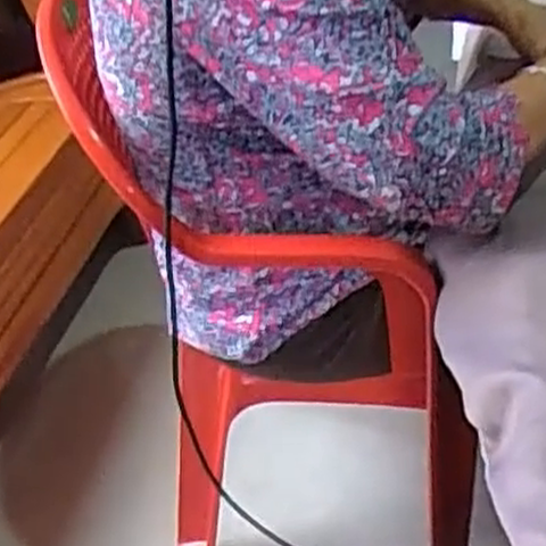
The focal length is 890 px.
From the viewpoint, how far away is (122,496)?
1.729 meters

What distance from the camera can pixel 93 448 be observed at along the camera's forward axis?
1.743 metres

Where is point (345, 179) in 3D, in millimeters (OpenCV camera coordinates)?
(56, -72, 706)

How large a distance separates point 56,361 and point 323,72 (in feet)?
3.960

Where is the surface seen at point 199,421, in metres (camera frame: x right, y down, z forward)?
(-0.083, 0.168, 0.996)

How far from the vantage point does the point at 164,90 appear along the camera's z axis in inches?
29.83

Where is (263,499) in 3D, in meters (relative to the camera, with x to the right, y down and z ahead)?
(-0.014, 0.324, 1.253)

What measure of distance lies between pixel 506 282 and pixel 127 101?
0.356m

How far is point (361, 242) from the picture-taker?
78.9 cm

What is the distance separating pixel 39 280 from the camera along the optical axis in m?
1.495

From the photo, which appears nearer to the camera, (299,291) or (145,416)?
(299,291)

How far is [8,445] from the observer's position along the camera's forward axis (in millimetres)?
1799

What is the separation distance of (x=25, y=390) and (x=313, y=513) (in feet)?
2.623

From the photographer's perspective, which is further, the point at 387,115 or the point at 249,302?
the point at 249,302

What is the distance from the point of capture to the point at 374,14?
0.651 metres

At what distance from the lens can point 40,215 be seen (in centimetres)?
150.4

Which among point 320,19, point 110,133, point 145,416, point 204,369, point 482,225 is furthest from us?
point 145,416

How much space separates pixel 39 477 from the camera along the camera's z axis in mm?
1778

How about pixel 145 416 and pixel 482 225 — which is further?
pixel 145 416

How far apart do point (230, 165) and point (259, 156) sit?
28mm

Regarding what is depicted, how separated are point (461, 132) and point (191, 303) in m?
0.334

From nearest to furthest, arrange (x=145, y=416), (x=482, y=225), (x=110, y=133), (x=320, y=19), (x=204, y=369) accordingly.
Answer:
(x=320, y=19), (x=482, y=225), (x=110, y=133), (x=204, y=369), (x=145, y=416)

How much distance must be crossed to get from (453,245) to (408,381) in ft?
0.581
